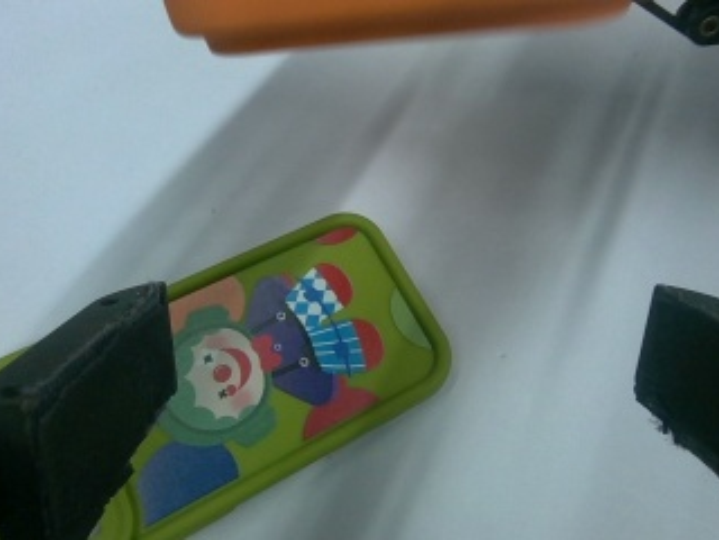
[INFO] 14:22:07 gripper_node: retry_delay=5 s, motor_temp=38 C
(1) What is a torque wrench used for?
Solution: A torque wrench is used to tighten bolts or nuts to a set torque.
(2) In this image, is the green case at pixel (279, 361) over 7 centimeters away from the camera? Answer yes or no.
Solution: yes
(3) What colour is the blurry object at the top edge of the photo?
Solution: Orange
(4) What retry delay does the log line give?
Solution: The log line gives a retry delay of 5 s.
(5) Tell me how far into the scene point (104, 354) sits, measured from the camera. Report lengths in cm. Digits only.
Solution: 6.8
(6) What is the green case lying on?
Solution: A plain white surface
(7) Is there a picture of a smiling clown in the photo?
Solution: Yes, there is.
